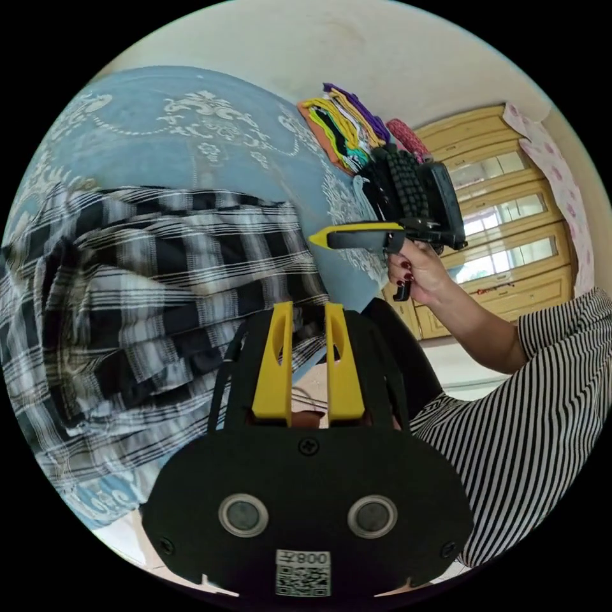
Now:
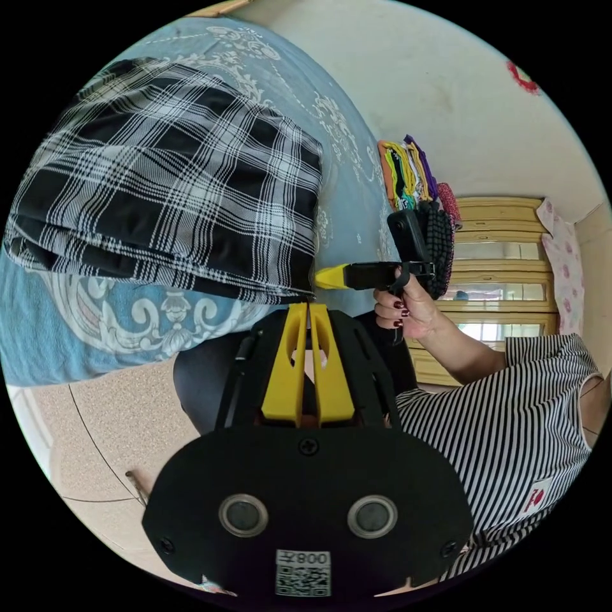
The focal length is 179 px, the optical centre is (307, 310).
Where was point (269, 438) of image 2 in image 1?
on the gripper
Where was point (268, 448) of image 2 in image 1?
on the gripper
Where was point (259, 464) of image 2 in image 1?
on the gripper
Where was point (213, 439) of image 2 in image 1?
on the gripper
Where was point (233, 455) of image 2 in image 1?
on the gripper
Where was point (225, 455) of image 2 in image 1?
on the gripper
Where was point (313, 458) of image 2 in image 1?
on the gripper
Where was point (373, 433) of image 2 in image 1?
on the gripper
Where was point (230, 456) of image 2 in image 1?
on the gripper
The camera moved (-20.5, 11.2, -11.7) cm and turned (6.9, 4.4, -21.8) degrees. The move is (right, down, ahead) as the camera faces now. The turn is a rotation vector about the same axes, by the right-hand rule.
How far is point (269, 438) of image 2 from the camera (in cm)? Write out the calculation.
Match in image 1: it moves with the camera, so can't triangulate
Depth: about 4.8 cm
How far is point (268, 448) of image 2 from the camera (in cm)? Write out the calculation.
Match in image 1: it moves with the camera, so can't triangulate
Depth: about 4.6 cm
